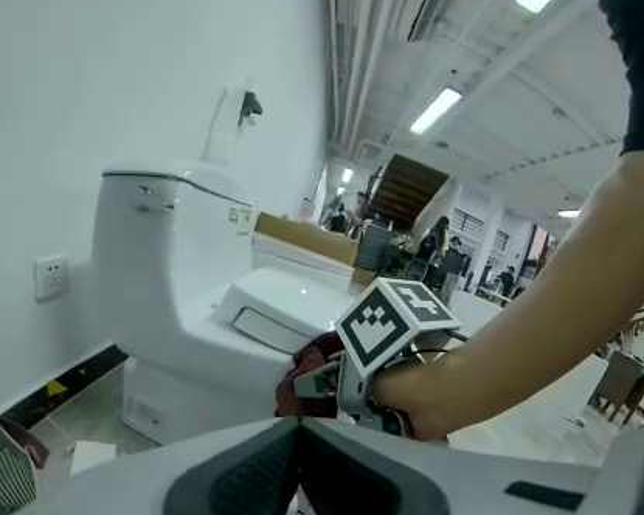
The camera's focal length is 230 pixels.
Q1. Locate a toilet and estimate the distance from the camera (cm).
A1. [190, 295], 37.4 cm

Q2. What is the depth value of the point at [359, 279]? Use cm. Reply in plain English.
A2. 410.9 cm from the camera.

